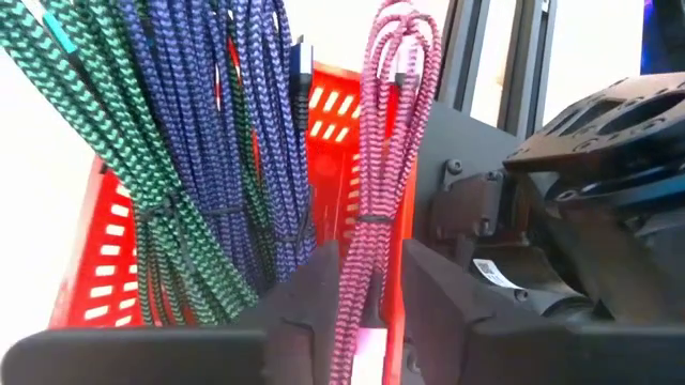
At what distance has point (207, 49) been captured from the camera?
10.7 cm

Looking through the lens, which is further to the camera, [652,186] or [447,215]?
[447,215]

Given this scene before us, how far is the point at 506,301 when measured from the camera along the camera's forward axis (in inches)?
2.64

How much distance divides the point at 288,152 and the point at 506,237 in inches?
3.31

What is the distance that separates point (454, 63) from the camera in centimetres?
21.1

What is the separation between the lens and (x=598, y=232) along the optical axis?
0.243 ft

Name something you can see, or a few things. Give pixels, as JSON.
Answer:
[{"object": "pink braided cable", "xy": [387, 151]}, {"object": "basket stand blue braided cables", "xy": [258, 128]}]

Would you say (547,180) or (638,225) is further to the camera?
(547,180)

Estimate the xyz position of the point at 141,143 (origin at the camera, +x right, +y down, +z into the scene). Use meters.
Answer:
(-0.056, -0.014, 0.097)

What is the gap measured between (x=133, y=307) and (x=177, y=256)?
0.155 feet

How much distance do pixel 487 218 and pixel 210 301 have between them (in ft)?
0.345

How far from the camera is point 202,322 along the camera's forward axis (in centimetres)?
11.3

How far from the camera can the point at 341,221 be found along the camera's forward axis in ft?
0.603

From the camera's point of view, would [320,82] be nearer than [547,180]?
No

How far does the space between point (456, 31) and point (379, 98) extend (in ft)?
0.424

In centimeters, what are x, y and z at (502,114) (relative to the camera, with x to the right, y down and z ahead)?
(10.6, -5.2, 22.6)

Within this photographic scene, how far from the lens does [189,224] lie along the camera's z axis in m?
0.108

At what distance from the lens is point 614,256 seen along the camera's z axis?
0.243 feet
